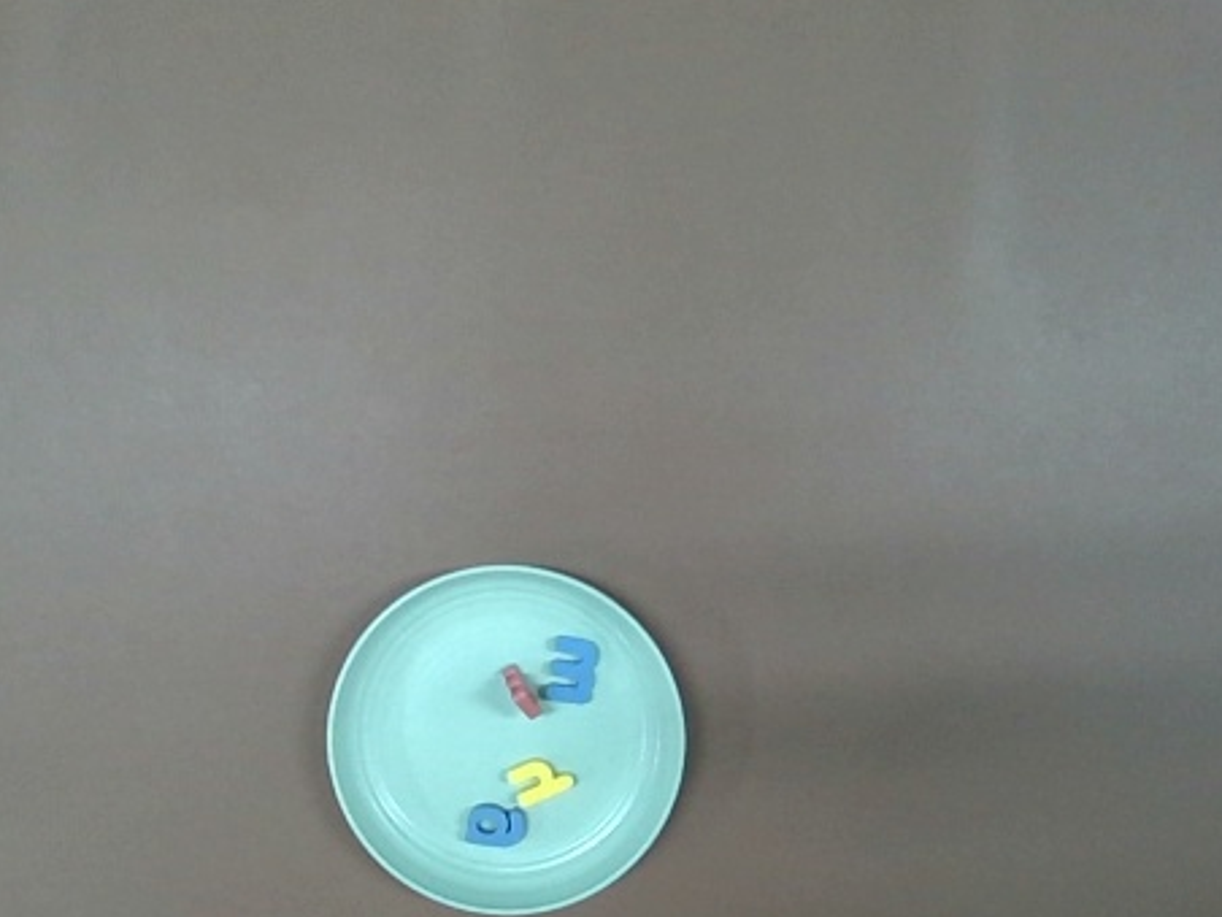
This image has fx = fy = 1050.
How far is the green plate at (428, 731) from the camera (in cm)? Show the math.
Real size: about 20.1 cm
Edges: (328, 739), (685, 739)
Apparent size = 685 - 328 = 357 px
Depth = focal length * real size / apparent size = 1050 * 20.1 / 357 = 59.1 cm
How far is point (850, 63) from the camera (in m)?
0.564
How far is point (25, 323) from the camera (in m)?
0.591
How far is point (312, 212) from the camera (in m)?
0.580
